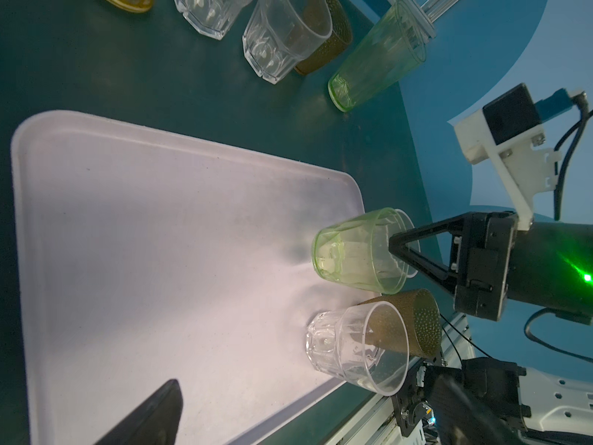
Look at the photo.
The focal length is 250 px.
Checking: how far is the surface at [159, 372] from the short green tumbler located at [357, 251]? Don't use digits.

Nineteen centimetres

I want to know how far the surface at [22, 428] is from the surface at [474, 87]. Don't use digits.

Eighty-five centimetres

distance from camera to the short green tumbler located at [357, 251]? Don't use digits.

Twenty-three centimetres

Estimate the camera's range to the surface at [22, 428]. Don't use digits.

Fourteen centimetres

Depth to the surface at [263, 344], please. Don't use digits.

Twenty-five centimetres

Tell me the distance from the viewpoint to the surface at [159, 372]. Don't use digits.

Nineteen centimetres

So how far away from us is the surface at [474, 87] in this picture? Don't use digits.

Sixty centimetres

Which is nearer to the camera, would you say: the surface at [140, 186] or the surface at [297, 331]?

The surface at [140, 186]

